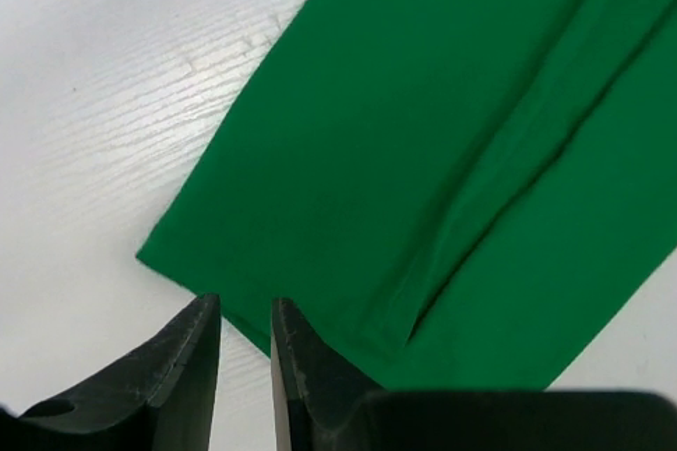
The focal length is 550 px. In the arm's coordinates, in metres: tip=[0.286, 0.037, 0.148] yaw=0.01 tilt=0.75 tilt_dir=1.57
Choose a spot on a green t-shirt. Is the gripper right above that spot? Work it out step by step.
Green t-shirt: pixel (452, 111)
Going straight down, the gripper lands at: (253, 244)
Error right in the picture ≈ 0.098 m
Error up in the picture ≈ 0.067 m
Picture right, in the arm's axes = (cos(yaw), sin(yaw)) = (cos(0.01), sin(0.01)) = (1.000, 0.010)
Picture up, in the arm's axes = (-sin(yaw), cos(yaw)) = (-0.010, 1.000)
Move = error right × picture right + error up × picture up = 0.098 × (1.000, 0.010) + 0.067 × (-0.010, 1.000) = (0.097, 0.068) m
Target = tip + move = (0.286, 0.037) + (0.097, 0.068) = (0.383, 0.105) m
Length of the move = √(0.097² + 0.068²) = 0.118 m
Lined up (within 0.02 m)? 0.118 ≥ 0.02, so no
